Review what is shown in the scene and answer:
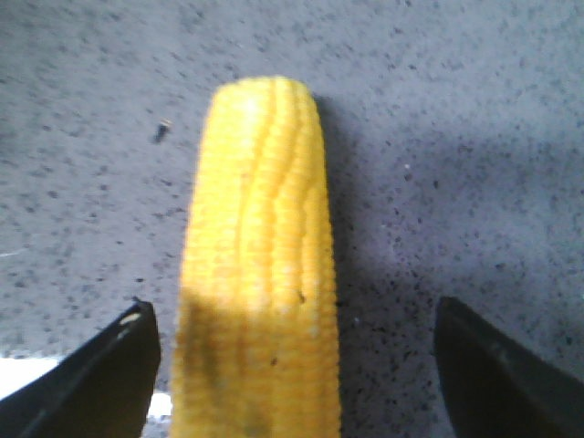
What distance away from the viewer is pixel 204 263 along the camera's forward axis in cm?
13.0

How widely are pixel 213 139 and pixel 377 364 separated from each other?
10.2 cm

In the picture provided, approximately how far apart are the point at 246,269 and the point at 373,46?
12.0 centimetres

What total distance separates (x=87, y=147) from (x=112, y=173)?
0.015 m

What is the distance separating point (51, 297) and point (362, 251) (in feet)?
0.387

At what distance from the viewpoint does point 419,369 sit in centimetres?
16.8

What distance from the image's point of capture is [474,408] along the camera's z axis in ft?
0.277

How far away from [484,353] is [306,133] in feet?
0.278

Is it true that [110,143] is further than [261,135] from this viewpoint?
Yes

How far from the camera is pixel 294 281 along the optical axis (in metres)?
0.127

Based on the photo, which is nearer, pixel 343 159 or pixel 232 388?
pixel 232 388

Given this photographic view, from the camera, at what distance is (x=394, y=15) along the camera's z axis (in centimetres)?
19.7

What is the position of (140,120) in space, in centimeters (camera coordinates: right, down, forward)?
(-6.3, -3.6, 18.2)

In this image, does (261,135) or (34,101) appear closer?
(261,135)

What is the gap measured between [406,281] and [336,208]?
0.039m

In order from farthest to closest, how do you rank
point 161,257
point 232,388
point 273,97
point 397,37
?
1. point 397,37
2. point 161,257
3. point 273,97
4. point 232,388

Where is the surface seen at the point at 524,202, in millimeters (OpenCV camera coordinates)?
(93, -3, 183)

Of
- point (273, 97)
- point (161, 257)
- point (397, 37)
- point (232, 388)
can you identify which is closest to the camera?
point (232, 388)

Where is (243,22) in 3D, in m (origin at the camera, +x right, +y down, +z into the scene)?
(-0.023, -0.080, 0.193)

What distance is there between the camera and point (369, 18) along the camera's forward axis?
196mm

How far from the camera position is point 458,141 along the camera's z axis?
18.6 centimetres

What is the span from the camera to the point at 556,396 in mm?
67

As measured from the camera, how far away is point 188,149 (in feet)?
0.591
